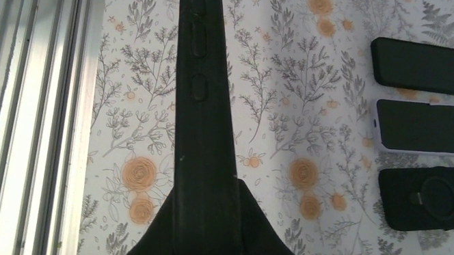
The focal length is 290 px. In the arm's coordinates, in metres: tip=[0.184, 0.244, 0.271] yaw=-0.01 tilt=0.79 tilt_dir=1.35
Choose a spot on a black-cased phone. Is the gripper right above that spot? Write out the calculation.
Black-cased phone: at (435, 198)
Where the gripper would land: (171, 194)
Offset right in the picture ~ 0.343 m
Offset up in the picture ~ -0.007 m
Picture right, in the arm's axes = (cos(yaw), sin(yaw)) = (cos(-0.01), sin(-0.01)) = (1.000, -0.010)
Picture up, in the arm's axes = (-sin(yaw), cos(yaw)) = (0.010, 1.000)
Move = offset right * picture right + offset up * picture up = 0.343 * (1.000, -0.010) + (-0.007) * (0.010, 1.000) = (0.343, -0.010) m
New position = tip + move = (0.184, 0.244) + (0.343, -0.010) = (0.527, 0.234) m
Distance to move = sqrt(0.343**2 + (-0.010)**2) = 0.343 m
Lined up (within 0.02 m)? 0.343 >= 0.02, so no
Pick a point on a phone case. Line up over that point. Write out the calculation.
Phone case: at (377, 137)
Where the gripper would land: (171, 194)
Offset right in the picture ~ 0.274 m
Offset up in the picture ~ 0.073 m
Picture right, in the arm's axes = (cos(yaw), sin(yaw)) = (cos(-0.01), sin(-0.01)) = (1.000, -0.010)
Picture up, in the arm's axes = (-sin(yaw), cos(yaw)) = (0.010, 1.000)
Move = offset right * picture right + offset up * picture up = 0.274 * (1.000, -0.010) + 0.073 * (0.010, 1.000) = (0.275, 0.070) m
New position = tip + move = (0.184, 0.244) + (0.275, 0.070) = (0.459, 0.314) m
Distance to move = sqrt(0.275**2 + 0.070**2) = 0.284 m
Lined up before the move (within 0.02 m)? 0.284 >= 0.02, so no
